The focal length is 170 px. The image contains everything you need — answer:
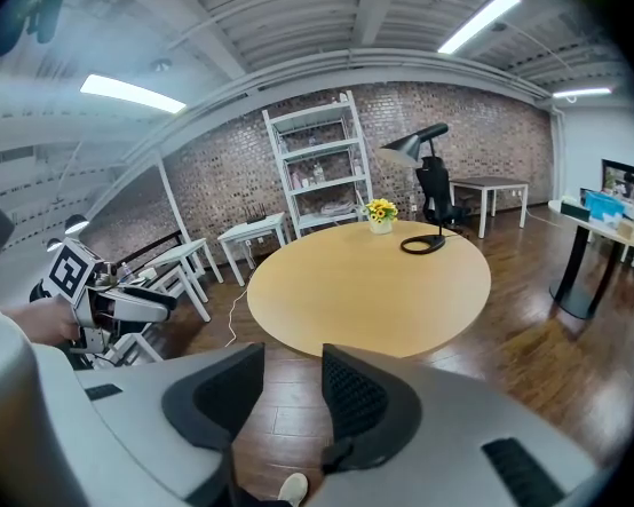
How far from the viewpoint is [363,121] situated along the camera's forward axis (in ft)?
7.49

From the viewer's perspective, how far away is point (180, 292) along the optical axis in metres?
2.46

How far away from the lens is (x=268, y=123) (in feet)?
5.50

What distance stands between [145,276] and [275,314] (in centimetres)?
145.6

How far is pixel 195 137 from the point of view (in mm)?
2200

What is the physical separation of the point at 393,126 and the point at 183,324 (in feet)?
13.55

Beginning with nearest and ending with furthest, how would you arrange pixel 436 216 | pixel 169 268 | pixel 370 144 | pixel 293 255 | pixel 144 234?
pixel 293 255
pixel 169 268
pixel 436 216
pixel 370 144
pixel 144 234

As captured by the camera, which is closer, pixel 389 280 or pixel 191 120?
pixel 389 280

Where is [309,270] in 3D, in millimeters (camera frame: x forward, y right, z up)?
(740, -32, -74)

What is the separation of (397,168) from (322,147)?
56.85 inches

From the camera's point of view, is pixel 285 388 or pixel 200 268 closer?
pixel 285 388

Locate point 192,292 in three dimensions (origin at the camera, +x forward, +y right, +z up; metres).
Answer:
(1.506, -1.285, -0.400)

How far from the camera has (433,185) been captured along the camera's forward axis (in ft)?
6.30

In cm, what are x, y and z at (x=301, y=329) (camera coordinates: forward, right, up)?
(44.0, -4.0, -20.4)

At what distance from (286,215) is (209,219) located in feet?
4.72

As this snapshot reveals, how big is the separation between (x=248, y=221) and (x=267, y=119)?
1350 millimetres

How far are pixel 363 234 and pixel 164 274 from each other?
1.67 metres

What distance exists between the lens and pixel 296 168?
99.70 inches

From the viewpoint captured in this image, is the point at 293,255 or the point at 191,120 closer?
the point at 293,255

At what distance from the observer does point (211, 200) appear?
2662 millimetres

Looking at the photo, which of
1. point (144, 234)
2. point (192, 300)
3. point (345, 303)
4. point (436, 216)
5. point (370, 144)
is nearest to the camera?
point (345, 303)

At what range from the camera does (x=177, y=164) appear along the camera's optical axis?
2345 mm

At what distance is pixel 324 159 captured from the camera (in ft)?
8.18
